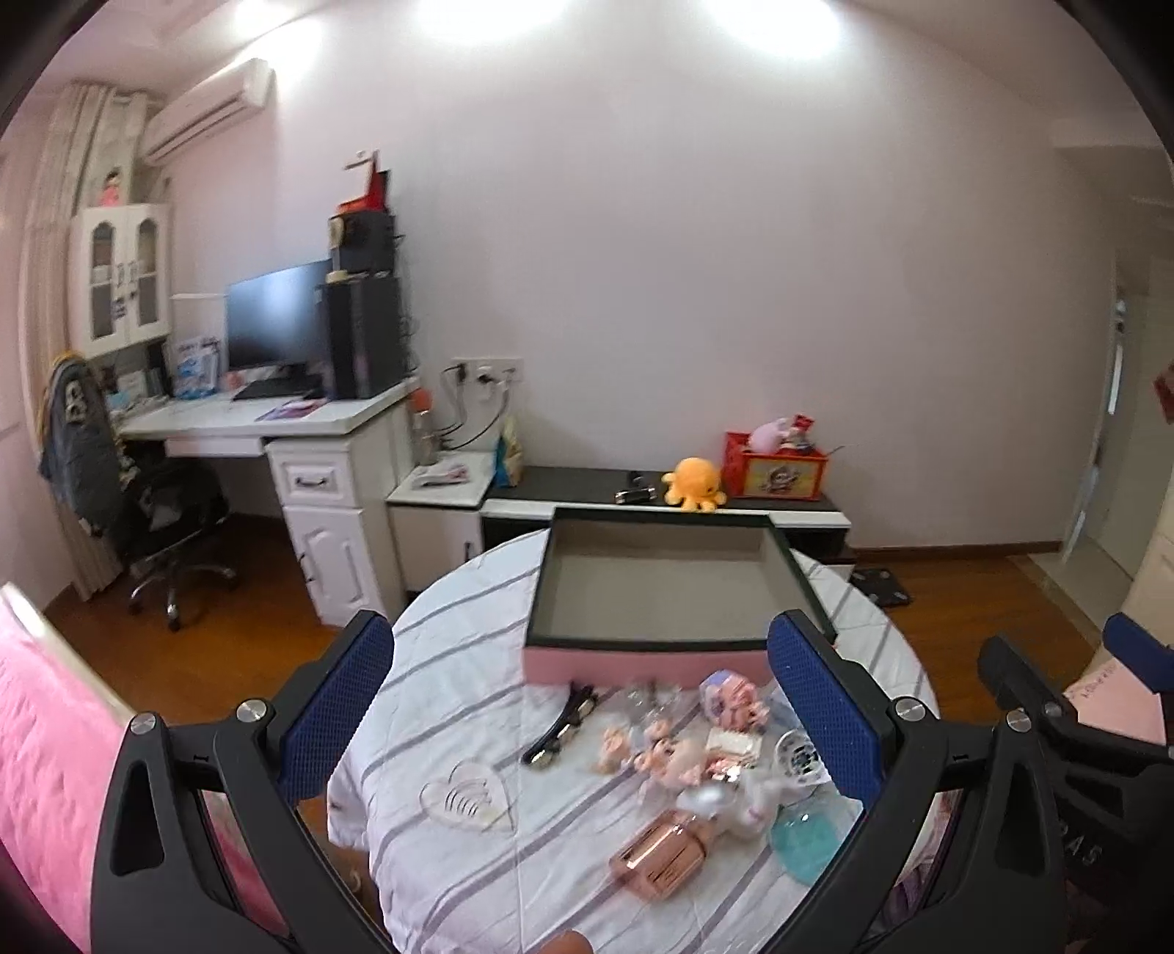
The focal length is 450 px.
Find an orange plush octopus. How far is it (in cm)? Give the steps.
Position in the image: (694, 483)
Endpoints: (666, 488), (721, 483)
Size in the image = √((721 - 666)² + (488 - 483)²) = 55 px
Actual size ≈ 17.3 cm
Depth = focal length · actual size / size in the image = 450 · 17.3 / 55 = 141.5 cm
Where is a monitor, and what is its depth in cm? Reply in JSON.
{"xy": [274, 315], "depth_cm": 130.2}
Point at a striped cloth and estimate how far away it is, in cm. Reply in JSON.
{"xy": [456, 646], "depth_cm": 40.8}
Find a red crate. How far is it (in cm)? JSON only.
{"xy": [777, 466], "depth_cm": 139.1}
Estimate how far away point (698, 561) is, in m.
0.557
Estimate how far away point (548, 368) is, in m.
1.520
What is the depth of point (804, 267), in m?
1.323
